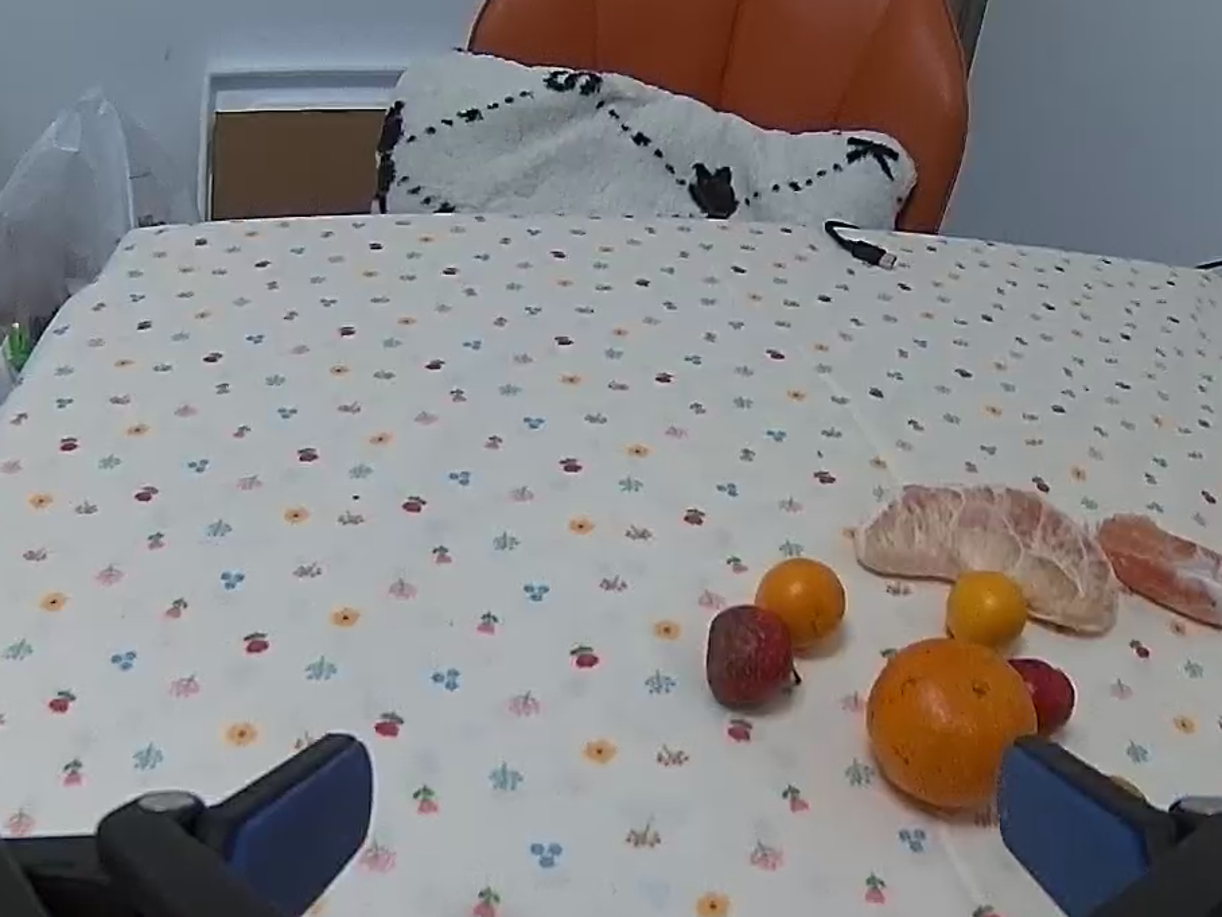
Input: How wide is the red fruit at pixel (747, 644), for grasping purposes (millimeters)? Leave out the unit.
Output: 22
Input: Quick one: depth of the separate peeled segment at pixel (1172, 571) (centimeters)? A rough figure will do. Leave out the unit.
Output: 31
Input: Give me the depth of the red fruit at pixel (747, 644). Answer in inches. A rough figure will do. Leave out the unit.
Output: 10
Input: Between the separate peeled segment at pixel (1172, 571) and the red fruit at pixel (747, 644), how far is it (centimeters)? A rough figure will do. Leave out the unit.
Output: 16
